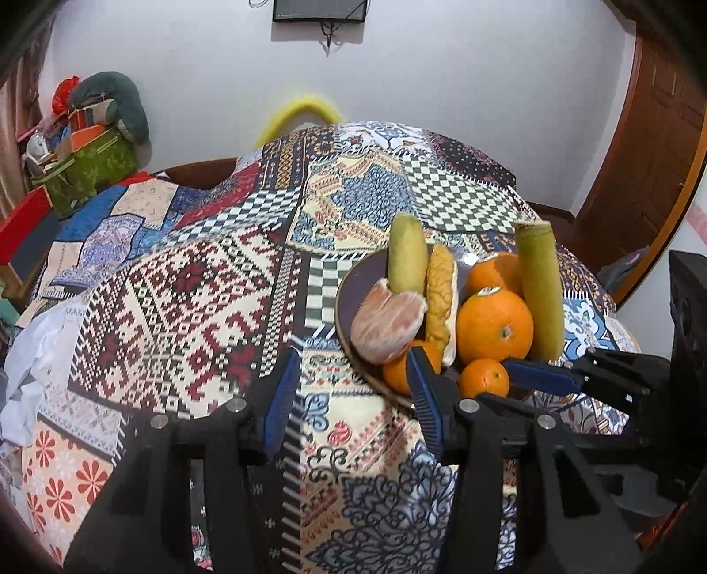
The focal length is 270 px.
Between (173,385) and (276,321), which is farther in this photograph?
(276,321)

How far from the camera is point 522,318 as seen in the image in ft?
0.532

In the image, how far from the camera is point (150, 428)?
0.055 metres

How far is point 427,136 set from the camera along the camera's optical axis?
0.529 meters

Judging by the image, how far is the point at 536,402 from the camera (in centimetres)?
17.2

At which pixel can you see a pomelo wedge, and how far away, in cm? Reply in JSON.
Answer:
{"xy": [439, 304], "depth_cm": 18.0}

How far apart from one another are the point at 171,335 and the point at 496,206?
471 mm

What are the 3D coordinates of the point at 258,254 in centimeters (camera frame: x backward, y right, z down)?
(-25.1, -9.3, -3.0)

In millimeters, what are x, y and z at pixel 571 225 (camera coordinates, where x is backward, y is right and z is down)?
(-1684, 1804, -495)

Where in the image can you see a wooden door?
[654,154]

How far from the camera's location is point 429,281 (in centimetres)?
19.4

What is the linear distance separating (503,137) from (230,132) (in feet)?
5.017

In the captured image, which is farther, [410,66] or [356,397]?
[410,66]

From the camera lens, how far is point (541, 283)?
16.4 cm

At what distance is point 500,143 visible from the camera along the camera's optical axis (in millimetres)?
1298

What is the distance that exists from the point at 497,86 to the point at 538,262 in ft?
4.926

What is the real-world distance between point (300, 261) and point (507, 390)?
217 millimetres

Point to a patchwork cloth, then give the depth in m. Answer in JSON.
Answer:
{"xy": [185, 300], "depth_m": 0.199}

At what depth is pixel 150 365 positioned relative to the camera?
0.160m

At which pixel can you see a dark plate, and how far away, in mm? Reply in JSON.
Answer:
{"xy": [353, 282], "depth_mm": 236}

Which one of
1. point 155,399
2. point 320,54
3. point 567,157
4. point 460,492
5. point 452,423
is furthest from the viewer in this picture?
point 567,157
